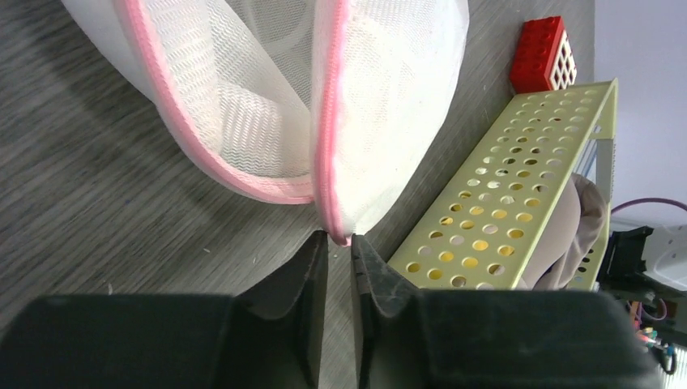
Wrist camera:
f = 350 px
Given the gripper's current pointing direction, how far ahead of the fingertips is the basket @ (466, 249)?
3.1 cm
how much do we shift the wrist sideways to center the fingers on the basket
right: 7.8 cm
